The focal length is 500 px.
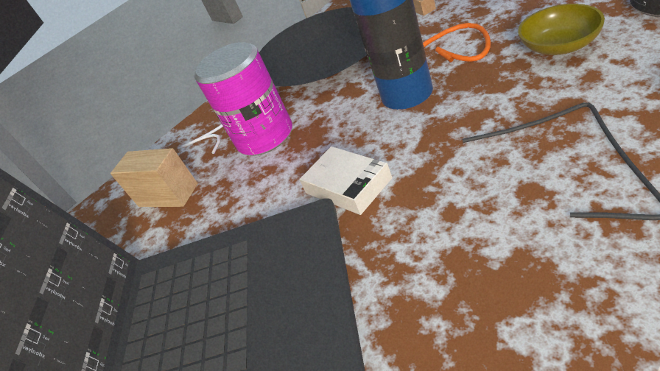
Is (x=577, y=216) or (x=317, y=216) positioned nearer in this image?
(x=577, y=216)

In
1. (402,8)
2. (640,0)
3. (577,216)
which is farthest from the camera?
(640,0)

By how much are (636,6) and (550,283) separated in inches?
14.21

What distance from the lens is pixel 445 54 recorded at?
59.6 centimetres

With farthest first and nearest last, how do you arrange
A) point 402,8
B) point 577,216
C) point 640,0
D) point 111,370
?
point 640,0
point 402,8
point 111,370
point 577,216

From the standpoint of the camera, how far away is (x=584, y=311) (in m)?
0.33

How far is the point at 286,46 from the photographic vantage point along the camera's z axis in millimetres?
743

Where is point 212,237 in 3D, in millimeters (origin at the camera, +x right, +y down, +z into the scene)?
(-115, 51, 491)

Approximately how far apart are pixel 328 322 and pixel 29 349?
0.22 metres

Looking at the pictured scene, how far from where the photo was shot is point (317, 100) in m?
0.63

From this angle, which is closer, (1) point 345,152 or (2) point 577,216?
(2) point 577,216

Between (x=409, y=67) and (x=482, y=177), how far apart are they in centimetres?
14.8

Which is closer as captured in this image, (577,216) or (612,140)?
(577,216)

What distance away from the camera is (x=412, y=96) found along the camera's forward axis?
545mm

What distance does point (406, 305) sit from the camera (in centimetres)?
38.0

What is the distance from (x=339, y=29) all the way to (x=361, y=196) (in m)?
0.37

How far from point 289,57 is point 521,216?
442 mm

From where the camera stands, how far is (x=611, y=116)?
0.45 meters

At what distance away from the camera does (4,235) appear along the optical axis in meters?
0.39

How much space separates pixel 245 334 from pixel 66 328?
0.14m

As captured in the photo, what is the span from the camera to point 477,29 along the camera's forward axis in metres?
0.62

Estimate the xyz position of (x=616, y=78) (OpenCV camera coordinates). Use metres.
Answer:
(0.274, -0.102, 0.481)

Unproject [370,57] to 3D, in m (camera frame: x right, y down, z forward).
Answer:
(0.043, -0.134, 0.529)
